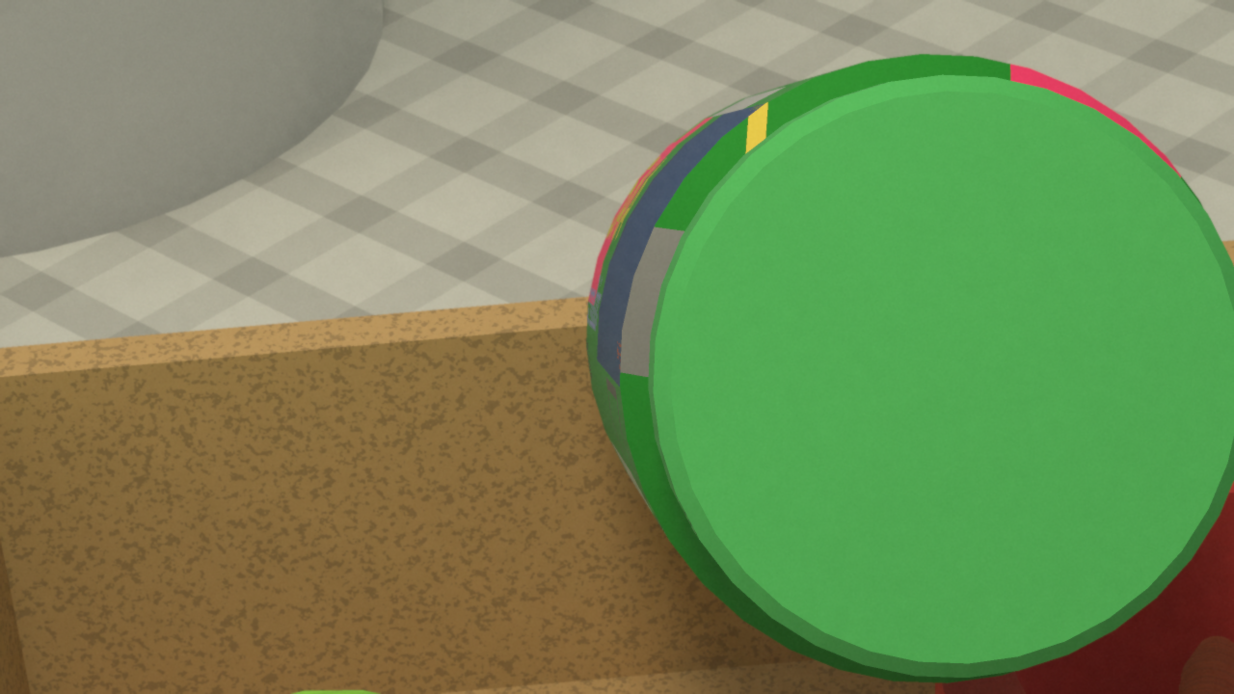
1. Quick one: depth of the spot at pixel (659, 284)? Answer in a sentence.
In this image, the depth of the spot at pixel (659, 284) is roughly 44.5 cm.
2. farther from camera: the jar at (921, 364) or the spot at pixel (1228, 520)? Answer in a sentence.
For the jar at (921, 364) versus the spot at pixel (1228, 520), the deeper object is the spot at pixel (1228, 520).
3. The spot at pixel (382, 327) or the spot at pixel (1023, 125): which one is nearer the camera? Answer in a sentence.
Of the spot at pixel (382, 327) and the spot at pixel (1023, 125), the camera is closer to the spot at pixel (1023, 125).
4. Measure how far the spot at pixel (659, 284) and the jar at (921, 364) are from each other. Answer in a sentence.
The Euclidean distance from the spot at pixel (659, 284) to the jar at (921, 364) measures 3.6 cm.
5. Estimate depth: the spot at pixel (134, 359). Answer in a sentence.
Measured from the camera, the spot at pixel (134, 359) is 57.6 cm away.
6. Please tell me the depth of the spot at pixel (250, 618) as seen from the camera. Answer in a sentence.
Relative to the camera, the spot at pixel (250, 618) sits at a depth of 60.3 cm.
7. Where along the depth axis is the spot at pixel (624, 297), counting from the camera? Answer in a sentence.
From the viewpoint of this photo, the spot at pixel (624, 297) is 46.0 cm away.
